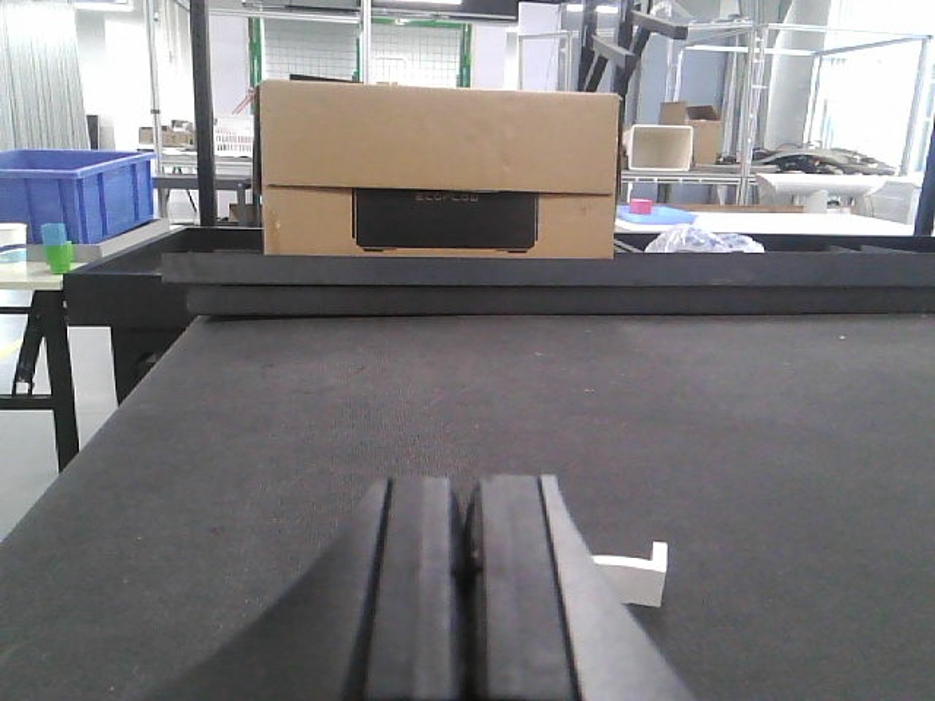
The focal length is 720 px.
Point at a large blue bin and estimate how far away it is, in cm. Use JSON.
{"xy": [95, 190], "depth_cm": 141.2}
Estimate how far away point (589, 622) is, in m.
0.078
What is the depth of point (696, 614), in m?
0.373
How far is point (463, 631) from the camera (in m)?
0.078
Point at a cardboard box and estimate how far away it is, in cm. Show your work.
Location: (374, 168)
Edges: (264, 168), (616, 171)
Apparent span = sqrt((616 - 264)**2 + (171 - 168)**2) = 352 px
True span ~ 45.3 cm
Distance from the camera = focal length * true span / apparent span = 720 * 45.3 / 352 = 92.7 cm
